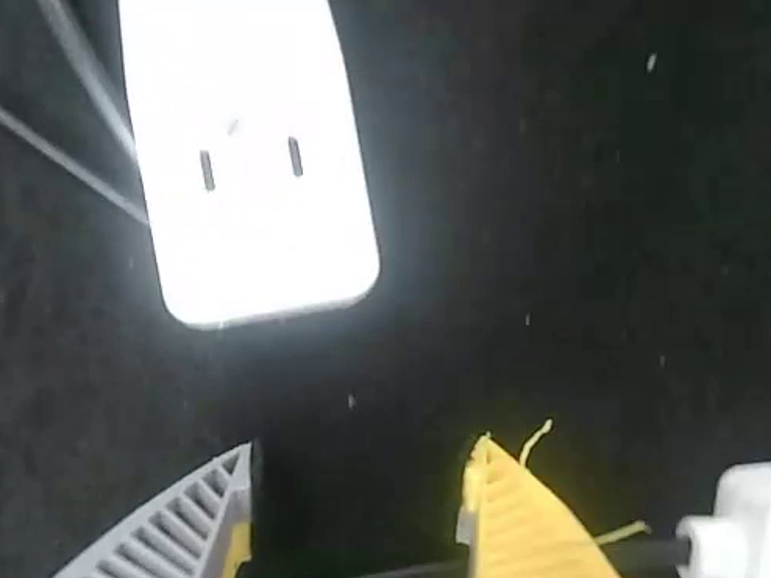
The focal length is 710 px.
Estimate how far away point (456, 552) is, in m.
0.13
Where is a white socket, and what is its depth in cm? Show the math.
Location: (248, 156)
Edge pixels: (140, 169), (357, 130)
Span in the image = √((357 - 140)² + (169 - 130)²) = 220 px
True span ≈ 3.0 cm
Depth = focal length · true span / span in the image = 710 · 3.0 / 220 = 9.7 cm
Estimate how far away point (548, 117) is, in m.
0.12
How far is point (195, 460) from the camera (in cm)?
12.2
